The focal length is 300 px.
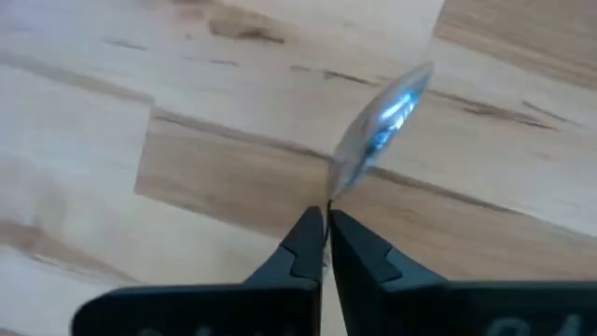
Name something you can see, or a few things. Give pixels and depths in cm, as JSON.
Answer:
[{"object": "silver spoon", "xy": [381, 126], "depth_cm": 12.1}]

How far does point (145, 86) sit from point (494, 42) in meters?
0.14

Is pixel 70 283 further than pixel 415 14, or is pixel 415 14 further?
pixel 70 283

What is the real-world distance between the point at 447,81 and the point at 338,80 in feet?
0.14

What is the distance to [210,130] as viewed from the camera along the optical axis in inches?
4.94

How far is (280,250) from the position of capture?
0.07 meters

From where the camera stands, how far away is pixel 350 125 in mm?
122

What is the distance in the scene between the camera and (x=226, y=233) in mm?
133

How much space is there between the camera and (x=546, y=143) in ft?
0.39

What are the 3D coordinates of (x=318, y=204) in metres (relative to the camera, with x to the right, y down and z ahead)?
(0.006, 0.015, 0.128)

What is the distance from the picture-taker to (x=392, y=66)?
0.12 metres

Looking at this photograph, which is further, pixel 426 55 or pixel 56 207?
pixel 56 207

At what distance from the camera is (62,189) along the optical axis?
5.30 inches

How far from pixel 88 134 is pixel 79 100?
0.048ft

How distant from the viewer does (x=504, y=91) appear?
0.379ft

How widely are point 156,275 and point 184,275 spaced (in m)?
0.01

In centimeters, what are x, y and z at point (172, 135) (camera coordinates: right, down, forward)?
(-5.6, -1.4, 12.7)
